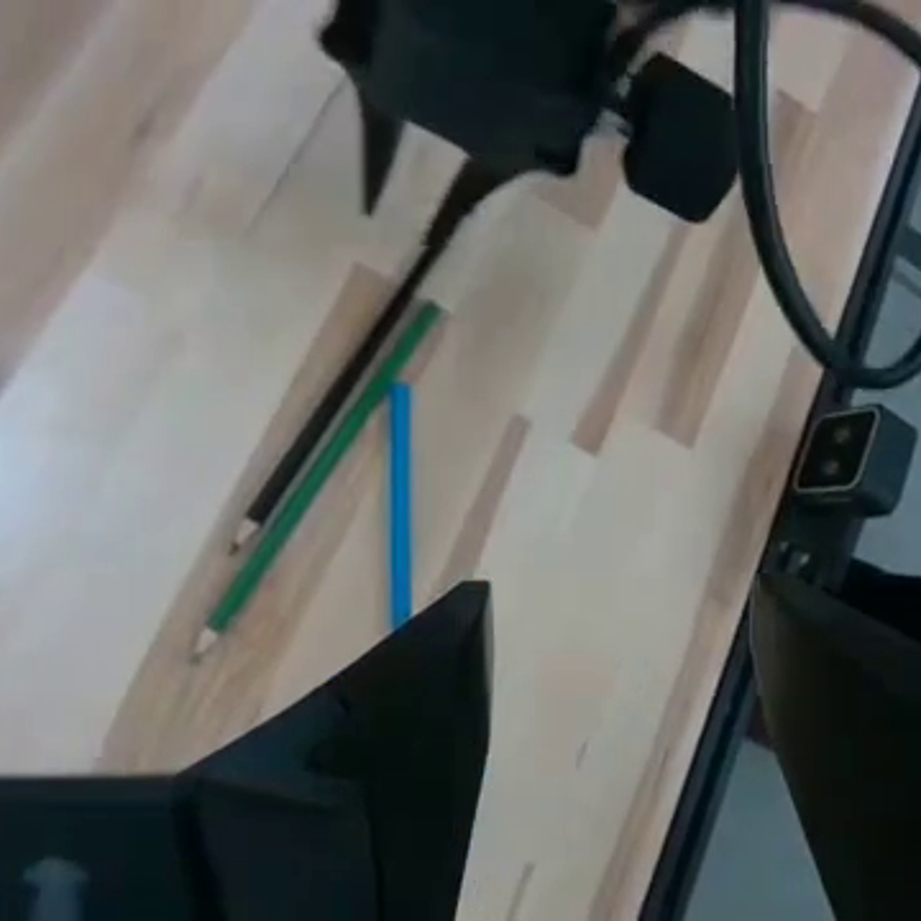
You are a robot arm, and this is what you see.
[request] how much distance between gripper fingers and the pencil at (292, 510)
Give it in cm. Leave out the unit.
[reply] 24.7
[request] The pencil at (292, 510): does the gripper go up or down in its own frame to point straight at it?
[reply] down
